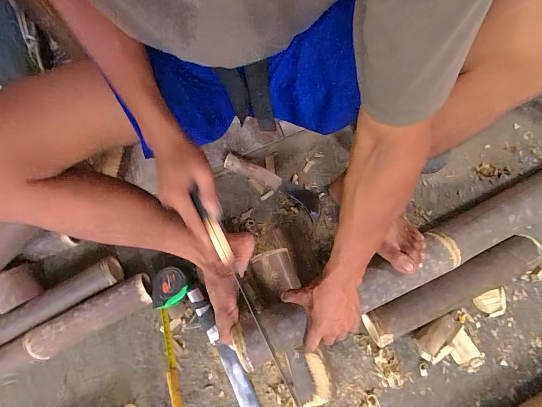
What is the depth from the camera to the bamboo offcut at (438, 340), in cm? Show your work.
Edges: (418, 350), (463, 325)
Physical span across the line of sight ≈ 9.8 cm
Span in pixels = √((463 − 418)² + (350 − 325)²) = 51 px
Focal length ≈ 300 px
Distance = focal length × physical span ÷ span in pixels = 300 × 9.8 ÷ 51 = 57.6 cm
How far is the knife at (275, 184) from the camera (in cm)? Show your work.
Edges: (227, 153), (320, 211)
Physical span across the line of sight ≈ 24.3 cm
Span in pixels = √((320 − 227)² + (211 − 153)²) = 110 px
Distance = focal length × physical span ÷ span in pixels = 300 × 24.3 ÷ 110 = 66.3 cm
